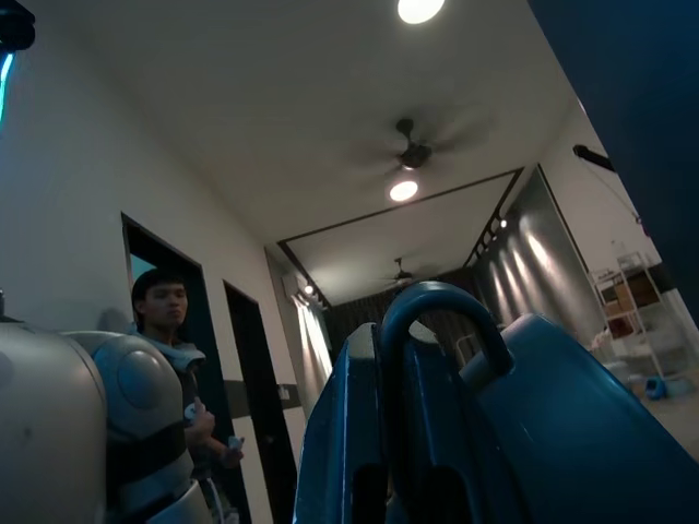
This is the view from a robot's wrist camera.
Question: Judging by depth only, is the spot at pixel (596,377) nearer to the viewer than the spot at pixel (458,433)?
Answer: No

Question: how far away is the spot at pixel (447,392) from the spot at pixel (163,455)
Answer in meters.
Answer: It's about 0.270 meters.

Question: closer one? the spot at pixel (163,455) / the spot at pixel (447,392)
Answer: The spot at pixel (447,392) is closer.

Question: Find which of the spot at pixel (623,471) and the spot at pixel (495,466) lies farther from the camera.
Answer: The spot at pixel (623,471) lies farther out.

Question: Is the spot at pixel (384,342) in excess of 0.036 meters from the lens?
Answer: Yes

